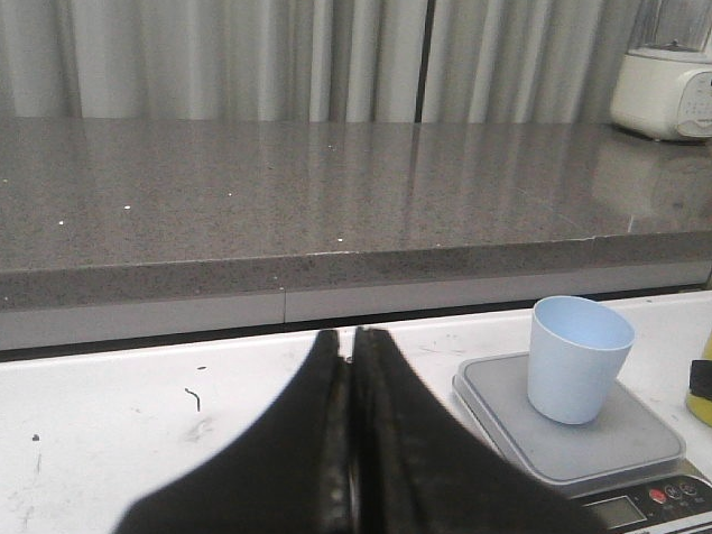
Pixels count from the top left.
The surface at <648, 498> has a depth from the camera of 0.413 m.
Between the surface at <695, 144> and the surface at <100, 294>, the greater distance from the camera belongs to the surface at <695, 144>.
Seen from the camera, the surface at <116, 429> lies at a depth of 0.470 m.
The depth of the surface at <424, 367> is 0.571 m.
In the real scene, the surface at <424, 367> and the surface at <509, 116> are separated by 0.898 m, point to point.
